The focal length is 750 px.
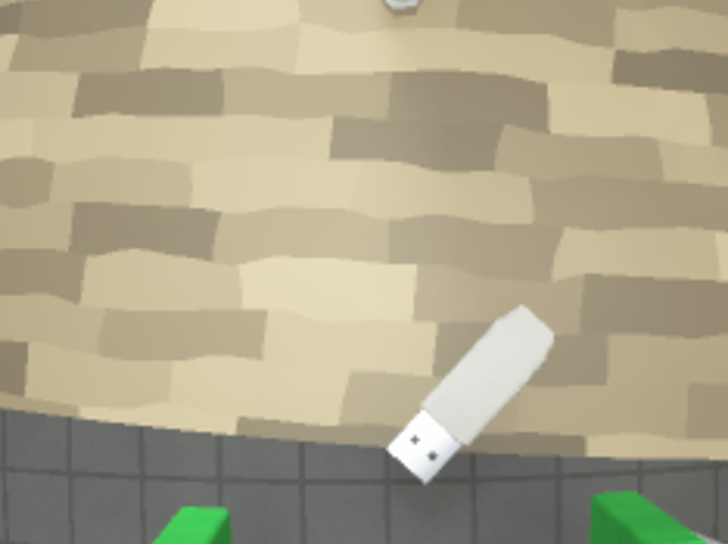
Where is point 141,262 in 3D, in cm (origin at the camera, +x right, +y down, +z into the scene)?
(-5.5, -0.2, 17.8)

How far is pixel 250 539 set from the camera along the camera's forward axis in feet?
0.55

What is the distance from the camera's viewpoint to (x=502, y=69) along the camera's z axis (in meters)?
0.18

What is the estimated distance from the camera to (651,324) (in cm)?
16.7

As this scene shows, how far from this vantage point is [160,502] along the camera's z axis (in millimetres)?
169

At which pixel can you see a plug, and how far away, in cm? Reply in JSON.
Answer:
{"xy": [474, 393], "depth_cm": 16.0}

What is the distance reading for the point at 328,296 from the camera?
6.84 inches

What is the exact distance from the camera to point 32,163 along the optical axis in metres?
0.18

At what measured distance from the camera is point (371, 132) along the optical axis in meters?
0.18

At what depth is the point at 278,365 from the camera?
6.77 inches
